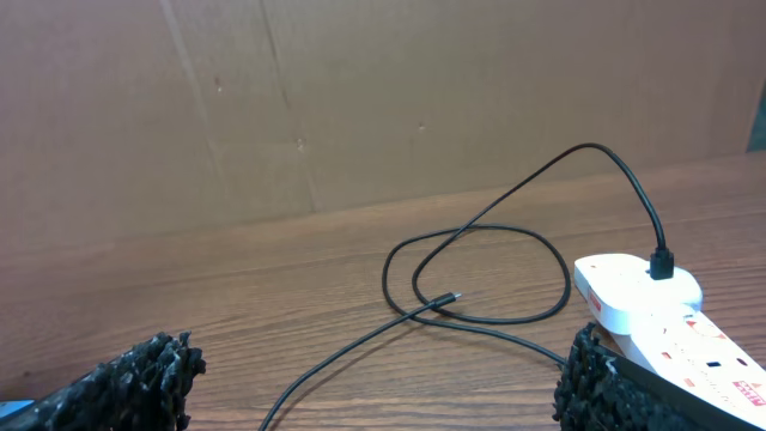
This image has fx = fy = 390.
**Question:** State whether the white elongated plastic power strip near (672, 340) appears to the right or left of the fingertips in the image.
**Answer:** right

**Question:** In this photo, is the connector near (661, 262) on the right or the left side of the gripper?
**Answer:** right

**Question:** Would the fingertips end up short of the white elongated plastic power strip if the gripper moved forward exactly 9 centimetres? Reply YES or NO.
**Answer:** YES

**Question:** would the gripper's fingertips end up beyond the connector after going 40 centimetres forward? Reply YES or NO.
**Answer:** YES

